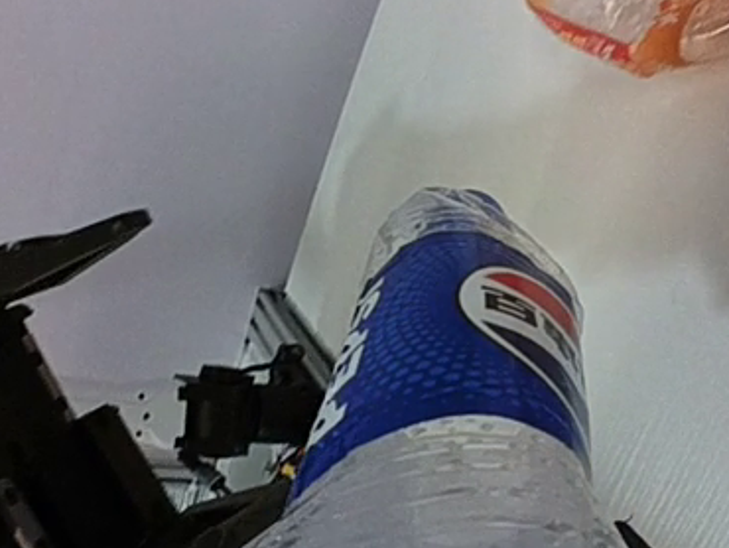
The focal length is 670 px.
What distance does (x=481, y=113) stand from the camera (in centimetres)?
52.5

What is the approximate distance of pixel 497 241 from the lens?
0.153 meters

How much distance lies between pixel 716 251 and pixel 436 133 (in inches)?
11.83

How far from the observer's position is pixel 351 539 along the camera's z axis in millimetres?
74

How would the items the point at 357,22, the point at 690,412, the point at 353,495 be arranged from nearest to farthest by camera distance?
the point at 353,495 → the point at 690,412 → the point at 357,22

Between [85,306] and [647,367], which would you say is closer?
[647,367]

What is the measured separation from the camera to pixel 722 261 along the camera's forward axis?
1.067ft

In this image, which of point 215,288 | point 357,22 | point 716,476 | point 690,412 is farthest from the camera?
point 215,288

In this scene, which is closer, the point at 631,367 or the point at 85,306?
the point at 631,367

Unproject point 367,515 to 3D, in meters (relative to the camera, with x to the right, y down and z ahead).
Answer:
(0.000, 0.029, 0.077)

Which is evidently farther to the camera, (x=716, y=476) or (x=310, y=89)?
(x=310, y=89)

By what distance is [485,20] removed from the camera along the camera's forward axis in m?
0.535

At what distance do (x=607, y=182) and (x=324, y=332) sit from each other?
38.0 centimetres

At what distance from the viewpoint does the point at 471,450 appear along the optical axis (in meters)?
0.086

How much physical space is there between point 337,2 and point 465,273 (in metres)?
0.694

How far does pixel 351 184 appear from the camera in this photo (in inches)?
27.63

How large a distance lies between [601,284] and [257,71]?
50.2 centimetres

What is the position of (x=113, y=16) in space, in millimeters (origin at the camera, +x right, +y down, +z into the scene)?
(-273, -269, 650)

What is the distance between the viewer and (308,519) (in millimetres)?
82

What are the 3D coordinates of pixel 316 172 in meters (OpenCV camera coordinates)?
(-0.060, -0.126, 0.829)

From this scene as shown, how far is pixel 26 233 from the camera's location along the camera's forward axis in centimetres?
70.4

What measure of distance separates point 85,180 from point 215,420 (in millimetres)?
311

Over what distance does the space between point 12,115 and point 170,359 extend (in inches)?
14.72
